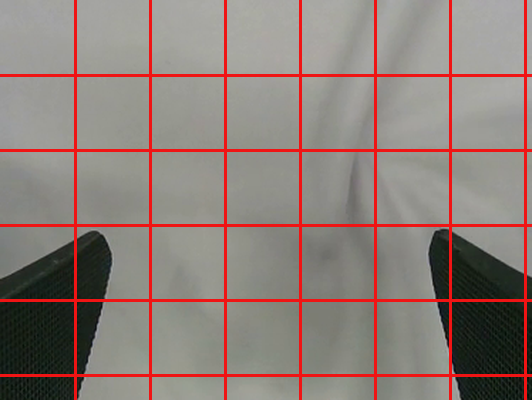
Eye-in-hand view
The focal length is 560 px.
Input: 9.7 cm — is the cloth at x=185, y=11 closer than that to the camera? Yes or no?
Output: no
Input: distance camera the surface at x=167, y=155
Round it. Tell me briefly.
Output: The scene depth at the surface at x=167, y=155 is 23 cm.
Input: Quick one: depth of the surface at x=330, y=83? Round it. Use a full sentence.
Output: The photo places the surface at x=330, y=83 at a depth of 21 cm.
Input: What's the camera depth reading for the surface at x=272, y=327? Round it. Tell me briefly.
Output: The depth of the surface at x=272, y=327 is 23 cm.
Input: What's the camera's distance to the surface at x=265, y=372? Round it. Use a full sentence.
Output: Along the camera's viewing axis, the surface at x=265, y=372 is 24 cm out.
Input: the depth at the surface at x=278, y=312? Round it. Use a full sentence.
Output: The camera is separated from the surface at x=278, y=312 by 23 cm.
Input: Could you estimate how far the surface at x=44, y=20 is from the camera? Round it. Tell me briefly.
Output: The surface at x=44, y=20 sits 24 cm from the camera.
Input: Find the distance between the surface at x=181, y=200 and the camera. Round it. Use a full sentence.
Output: The surface at x=181, y=200 appears at a camera distance of 23 cm.
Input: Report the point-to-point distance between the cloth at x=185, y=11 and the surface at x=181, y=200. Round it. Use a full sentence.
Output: The vector from the cloth at x=185, y=11 to the surface at x=181, y=200 has a length of 8 cm.
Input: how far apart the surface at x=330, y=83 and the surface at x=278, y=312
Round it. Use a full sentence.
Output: Taking depth into account, the surface at x=330, y=83 and the surface at x=278, y=312 are 9 cm apart.
